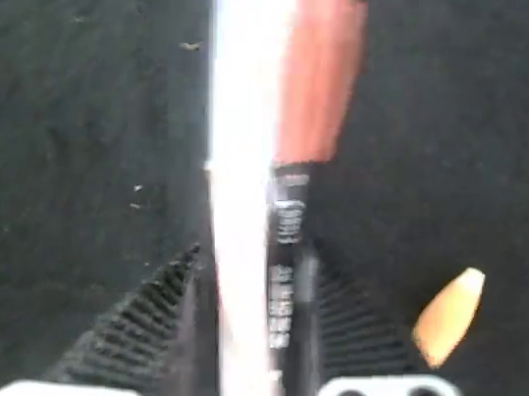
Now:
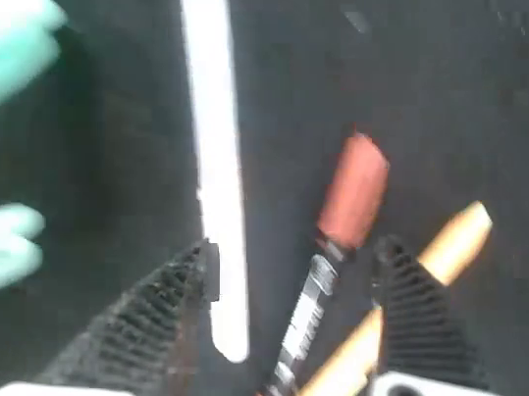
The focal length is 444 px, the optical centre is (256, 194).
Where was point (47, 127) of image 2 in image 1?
out of view
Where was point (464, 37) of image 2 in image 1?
[372, 12]
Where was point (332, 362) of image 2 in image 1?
out of view
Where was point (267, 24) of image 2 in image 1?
[52, 90]
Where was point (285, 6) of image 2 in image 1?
[68, 53]
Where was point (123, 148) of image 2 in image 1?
out of view
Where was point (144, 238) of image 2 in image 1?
out of view
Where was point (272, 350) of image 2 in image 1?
out of view
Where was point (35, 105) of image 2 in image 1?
out of view
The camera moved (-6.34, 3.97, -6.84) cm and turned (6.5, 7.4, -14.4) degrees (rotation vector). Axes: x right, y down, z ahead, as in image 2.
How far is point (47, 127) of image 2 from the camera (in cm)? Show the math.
Match in image 1: out of view, so can't triangulate
Depth ≈ 17.6 cm
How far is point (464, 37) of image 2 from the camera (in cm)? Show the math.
Match in image 1: (372, 12)
Lens distortion: small
Without the rotation = (372, 12) rotated by (-6.5, -7.4, 14.4) degrees = (343, 97)
Parallax in x = 343 − 464 = -121 px
Pixels from centre = 343 − 256 = 87 px
Depth = (focal length × move right − pixels from centre × move ahead) / parallax = (444 × (-6.34) − 87 × (-6.84)) / (-121) = (-2814.96 − (-595.08)) / (-121) = -2219.88 / (-121) = 18.3 cm
